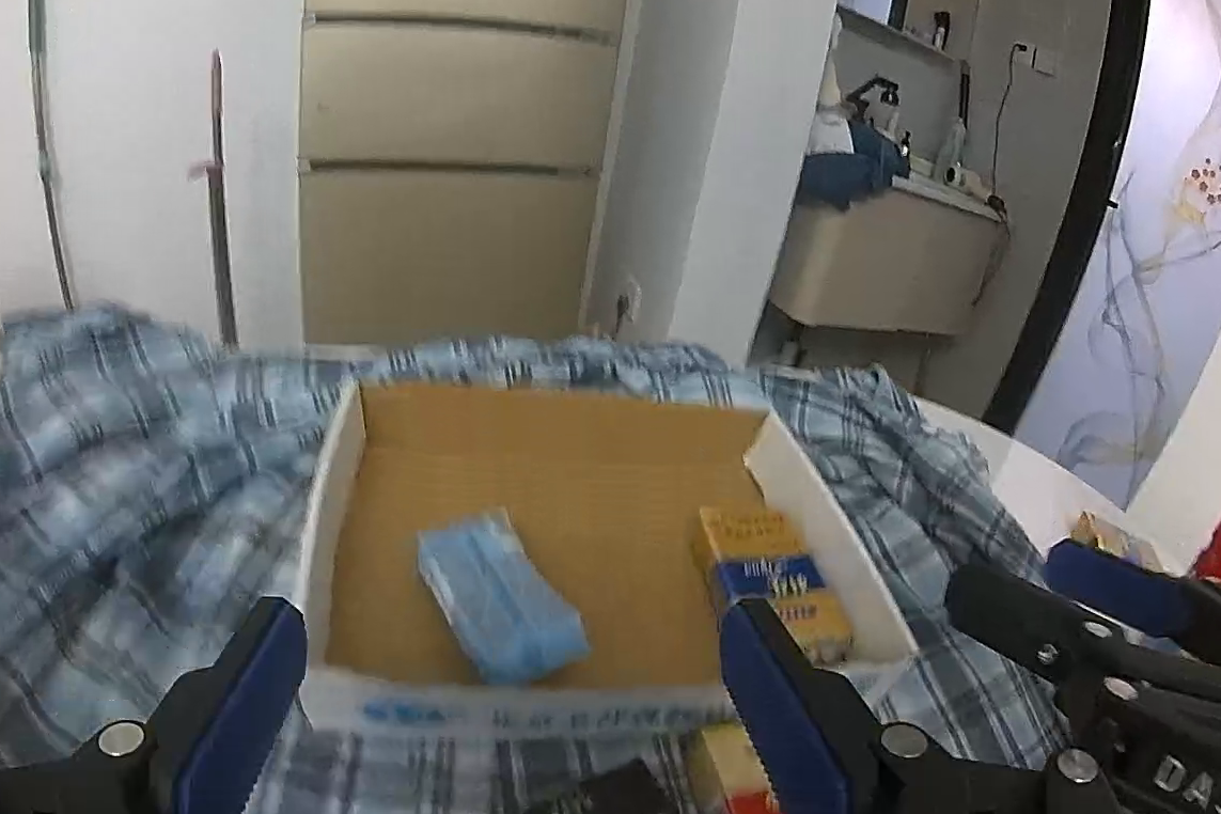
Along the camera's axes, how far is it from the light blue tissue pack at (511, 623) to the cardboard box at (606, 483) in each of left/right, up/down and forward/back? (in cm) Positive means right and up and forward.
[+5.1, +4.2, +11.8]
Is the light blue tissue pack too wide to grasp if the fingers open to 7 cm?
nope
